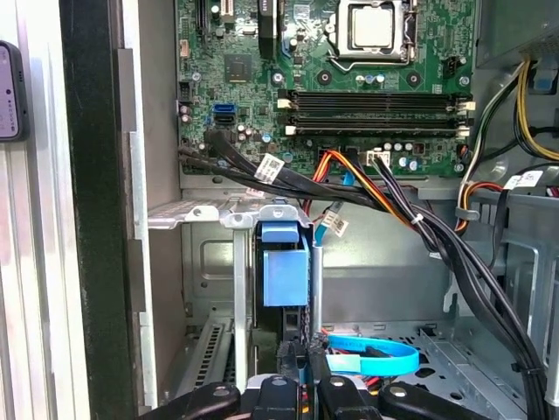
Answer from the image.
Find the real distance, not the image one, between the metal drive cage at x=205, y=215 and pixel x=107, y=220. Round it.
That's roughly 4 centimeters.
Find the real distance, not the image one, between the disk at x=285, y=262 and pixel x=526, y=346. Round it.
That's roughly 16 centimeters.
Find the real distance, not the image one, between pixel x=497, y=403 and pixel x=278, y=20. Round it.
That's roughly 28 centimeters.
Find the real distance, not the image one, between pixel x=229, y=115 and pixel x=521, y=199. Round it.
That's roughly 22 centimeters.
What depth does the camera see the metal drive cage at x=205, y=215 at? Round it.
Somewhere near 15 centimeters.
which one closer to camera, the disk at x=285, y=262 or pixel x=497, y=403?
The disk at x=285, y=262 is closer.
